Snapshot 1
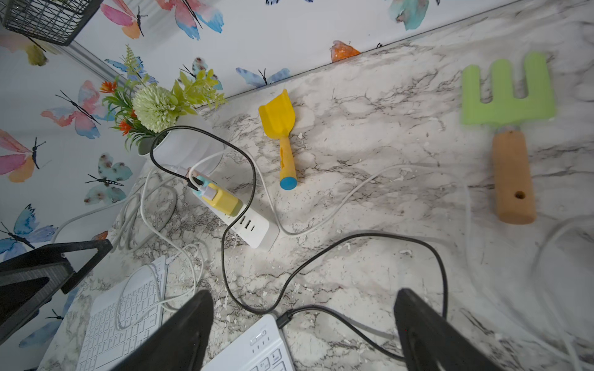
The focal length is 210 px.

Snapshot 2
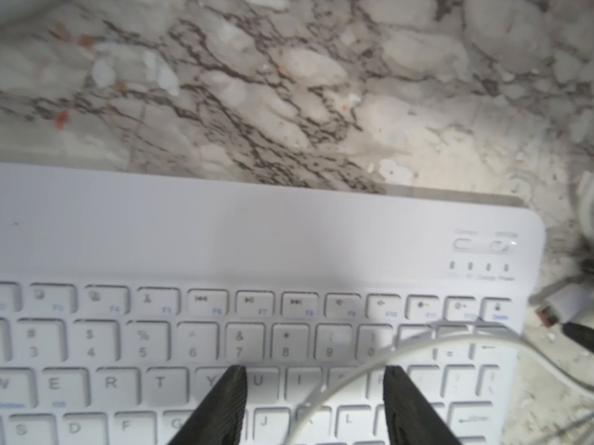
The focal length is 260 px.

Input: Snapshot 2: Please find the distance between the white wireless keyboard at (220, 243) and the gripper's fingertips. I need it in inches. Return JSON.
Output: {"result_in": 2.2}
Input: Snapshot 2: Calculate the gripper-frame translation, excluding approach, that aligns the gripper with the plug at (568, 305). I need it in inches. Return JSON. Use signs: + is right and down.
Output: {"right_in": 4.7, "down_in": -0.2}
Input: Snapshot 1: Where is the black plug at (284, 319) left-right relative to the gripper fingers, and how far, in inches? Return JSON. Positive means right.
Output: {"right_in": -0.7}
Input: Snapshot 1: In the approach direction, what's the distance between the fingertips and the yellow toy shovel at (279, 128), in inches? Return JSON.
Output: {"result_in": 13.2}
